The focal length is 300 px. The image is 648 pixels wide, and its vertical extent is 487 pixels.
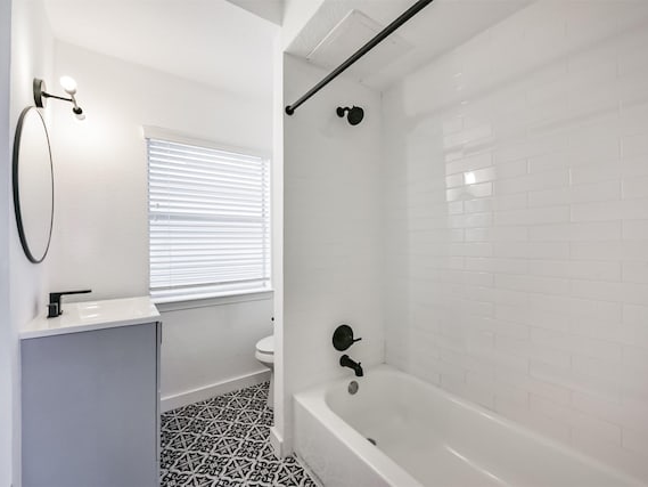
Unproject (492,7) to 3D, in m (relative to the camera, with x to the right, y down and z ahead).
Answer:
(0.79, -1.10, 1.37)

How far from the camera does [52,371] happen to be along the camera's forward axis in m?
1.30

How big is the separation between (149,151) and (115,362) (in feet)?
4.95

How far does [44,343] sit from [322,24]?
6.21 ft

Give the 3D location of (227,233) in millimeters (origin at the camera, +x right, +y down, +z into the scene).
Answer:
(-824, -88, 2606)

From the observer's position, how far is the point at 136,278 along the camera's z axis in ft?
6.92

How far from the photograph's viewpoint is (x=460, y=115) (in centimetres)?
164

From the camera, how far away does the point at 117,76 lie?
6.80ft

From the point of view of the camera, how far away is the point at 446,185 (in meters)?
1.71

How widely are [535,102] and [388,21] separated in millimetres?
792

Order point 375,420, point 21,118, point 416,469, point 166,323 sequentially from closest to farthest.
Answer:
1. point 21,118
2. point 416,469
3. point 375,420
4. point 166,323

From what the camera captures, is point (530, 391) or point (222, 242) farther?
point (222, 242)

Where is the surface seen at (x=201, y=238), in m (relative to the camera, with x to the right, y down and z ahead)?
(-1.00, -0.04, 2.48)

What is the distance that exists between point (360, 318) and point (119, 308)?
142cm

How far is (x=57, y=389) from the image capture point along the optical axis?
4.28 feet

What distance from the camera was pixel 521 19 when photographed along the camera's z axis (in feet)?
4.51

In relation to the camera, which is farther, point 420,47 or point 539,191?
point 420,47

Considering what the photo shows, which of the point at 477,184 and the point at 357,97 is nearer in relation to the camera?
the point at 477,184

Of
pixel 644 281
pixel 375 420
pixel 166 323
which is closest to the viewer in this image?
pixel 644 281

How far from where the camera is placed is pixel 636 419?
108cm

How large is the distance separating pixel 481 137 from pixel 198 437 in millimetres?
2402

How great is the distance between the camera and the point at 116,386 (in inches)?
54.8

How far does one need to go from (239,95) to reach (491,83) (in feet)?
6.27
